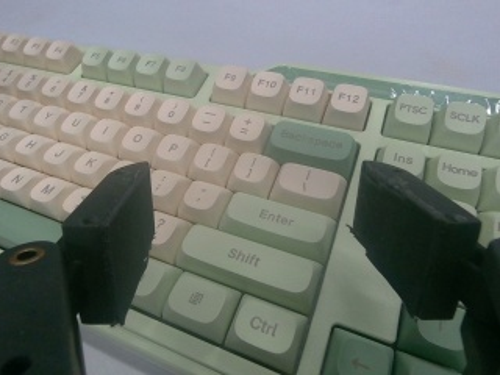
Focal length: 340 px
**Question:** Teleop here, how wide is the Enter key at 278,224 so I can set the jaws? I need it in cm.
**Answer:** 1.6 centimetres

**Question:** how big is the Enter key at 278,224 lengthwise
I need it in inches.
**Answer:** 1.5 inches

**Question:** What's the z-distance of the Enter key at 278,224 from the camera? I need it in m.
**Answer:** 0.124 metres

